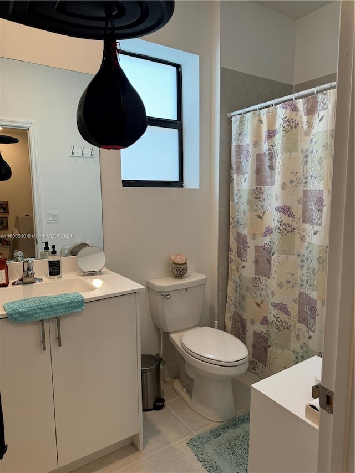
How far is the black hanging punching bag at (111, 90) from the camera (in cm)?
72.6
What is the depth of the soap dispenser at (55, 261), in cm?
178.4
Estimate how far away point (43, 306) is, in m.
1.337
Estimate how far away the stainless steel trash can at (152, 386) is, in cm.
200.2
